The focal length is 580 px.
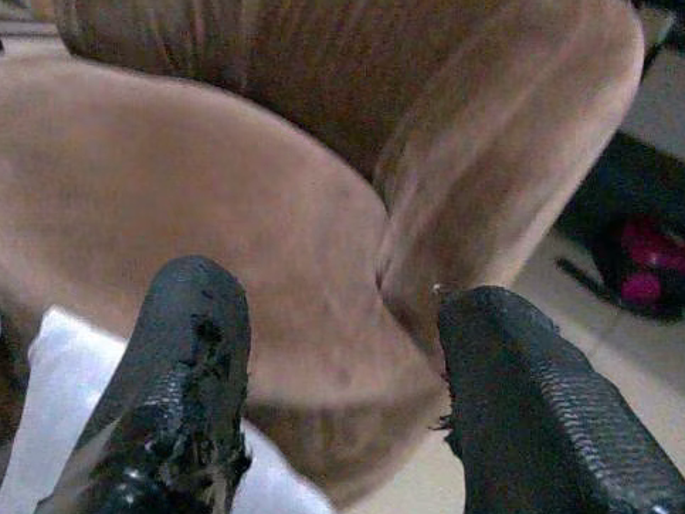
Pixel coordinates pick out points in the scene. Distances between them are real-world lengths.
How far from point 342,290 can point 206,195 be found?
0.180 m

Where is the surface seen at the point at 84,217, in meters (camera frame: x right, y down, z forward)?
(-0.250, -0.038, 0.542)

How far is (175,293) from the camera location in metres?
0.082

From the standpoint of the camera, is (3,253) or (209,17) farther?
(209,17)

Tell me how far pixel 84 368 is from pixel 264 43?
0.640 metres

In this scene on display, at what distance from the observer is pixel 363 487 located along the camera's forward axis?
696 millimetres

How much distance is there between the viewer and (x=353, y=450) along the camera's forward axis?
0.583 meters

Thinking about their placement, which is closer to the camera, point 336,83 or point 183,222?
point 183,222

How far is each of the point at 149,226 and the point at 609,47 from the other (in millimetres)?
491

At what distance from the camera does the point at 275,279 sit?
1.854 feet

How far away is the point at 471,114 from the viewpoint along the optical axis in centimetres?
57.4

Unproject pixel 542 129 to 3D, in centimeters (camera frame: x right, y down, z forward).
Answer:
(17.6, -11.2, 52.3)

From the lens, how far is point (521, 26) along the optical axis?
0.658 meters

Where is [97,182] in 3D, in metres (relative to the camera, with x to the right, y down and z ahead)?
(-0.255, -0.077, 0.581)

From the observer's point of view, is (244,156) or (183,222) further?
(244,156)

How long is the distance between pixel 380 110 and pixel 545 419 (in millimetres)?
776

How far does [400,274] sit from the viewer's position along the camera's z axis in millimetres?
586

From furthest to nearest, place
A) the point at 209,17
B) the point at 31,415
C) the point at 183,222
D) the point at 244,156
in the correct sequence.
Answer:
the point at 209,17 → the point at 244,156 → the point at 183,222 → the point at 31,415

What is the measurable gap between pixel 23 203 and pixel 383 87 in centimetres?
48.6

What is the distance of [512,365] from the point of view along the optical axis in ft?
0.246

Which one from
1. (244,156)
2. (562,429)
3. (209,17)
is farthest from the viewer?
(209,17)

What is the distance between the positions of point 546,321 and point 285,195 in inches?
24.22

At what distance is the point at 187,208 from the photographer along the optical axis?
0.590 meters
